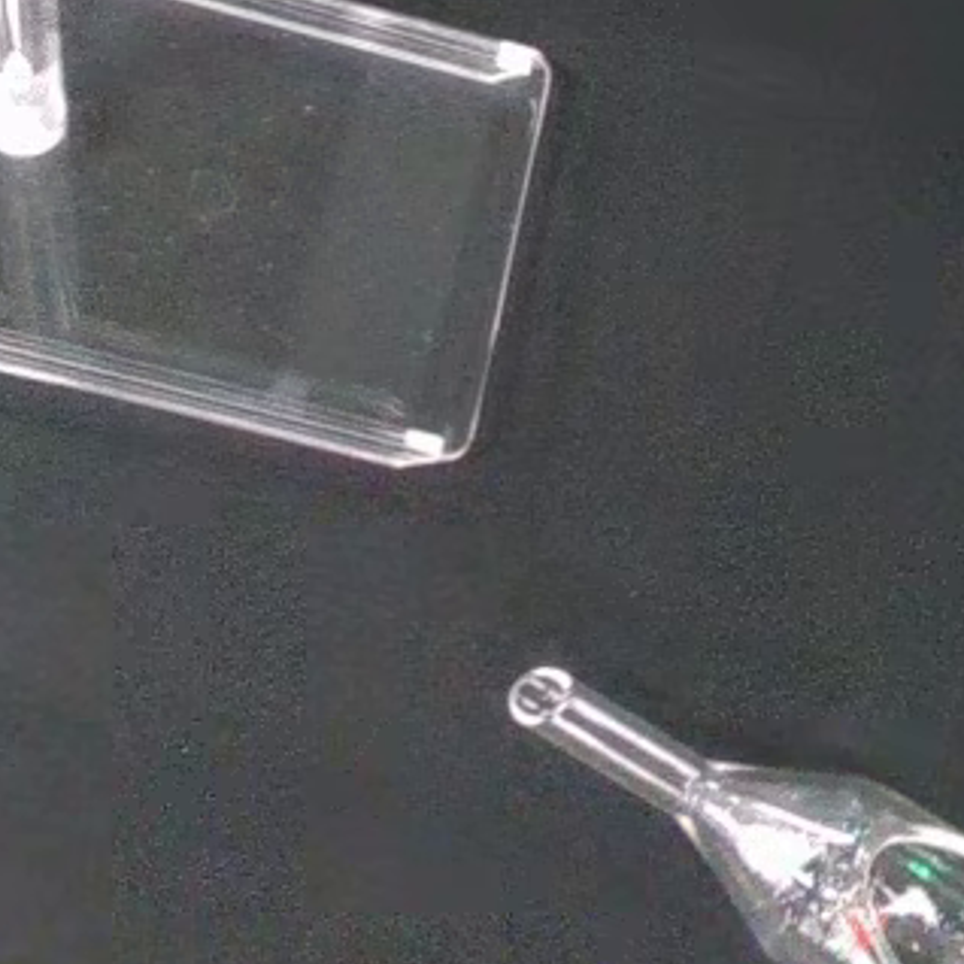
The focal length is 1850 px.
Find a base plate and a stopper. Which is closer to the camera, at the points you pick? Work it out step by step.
Base plate: at (168, 207), depth: about 37.3 cm
Stopper: at (835, 904), depth: about 32.8 cm
Comparison: 32.8 < 37.3
Answer: stopper
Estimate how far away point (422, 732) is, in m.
0.337
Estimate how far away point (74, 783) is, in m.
0.322
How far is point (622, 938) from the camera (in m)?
0.328
